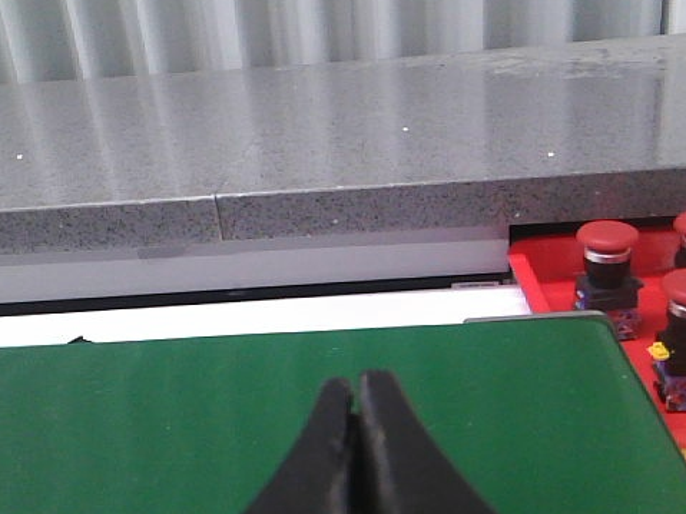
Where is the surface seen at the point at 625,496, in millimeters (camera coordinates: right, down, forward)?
(104, 88, 264)

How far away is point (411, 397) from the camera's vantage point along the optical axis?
33.1 cm

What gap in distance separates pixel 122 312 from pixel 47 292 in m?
0.068

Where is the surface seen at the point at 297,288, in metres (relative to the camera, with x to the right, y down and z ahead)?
(-0.038, 0.026, 0.587)

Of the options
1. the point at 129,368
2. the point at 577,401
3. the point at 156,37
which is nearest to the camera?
the point at 577,401

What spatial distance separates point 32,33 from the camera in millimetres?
989

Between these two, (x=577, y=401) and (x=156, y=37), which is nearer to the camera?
(x=577, y=401)

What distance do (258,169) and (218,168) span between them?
0.038 meters

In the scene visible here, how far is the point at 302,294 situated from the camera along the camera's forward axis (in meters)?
0.587

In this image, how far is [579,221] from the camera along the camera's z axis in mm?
533

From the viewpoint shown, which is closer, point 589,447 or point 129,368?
point 589,447

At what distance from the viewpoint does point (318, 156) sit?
60.7 centimetres

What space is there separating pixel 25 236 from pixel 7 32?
56.7 centimetres

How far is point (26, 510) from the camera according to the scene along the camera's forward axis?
11.29 inches

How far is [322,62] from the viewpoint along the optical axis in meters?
1.010

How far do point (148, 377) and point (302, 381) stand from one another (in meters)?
0.081

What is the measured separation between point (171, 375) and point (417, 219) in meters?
0.240

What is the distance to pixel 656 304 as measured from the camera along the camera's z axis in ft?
1.672

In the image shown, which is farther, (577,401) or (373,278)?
(373,278)

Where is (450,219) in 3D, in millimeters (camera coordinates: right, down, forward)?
(82, -28, 533)

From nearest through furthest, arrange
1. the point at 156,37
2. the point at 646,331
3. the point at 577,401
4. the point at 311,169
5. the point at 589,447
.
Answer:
the point at 589,447
the point at 577,401
the point at 646,331
the point at 311,169
the point at 156,37

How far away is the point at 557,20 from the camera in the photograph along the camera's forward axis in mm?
982

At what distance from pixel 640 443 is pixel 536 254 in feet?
0.887
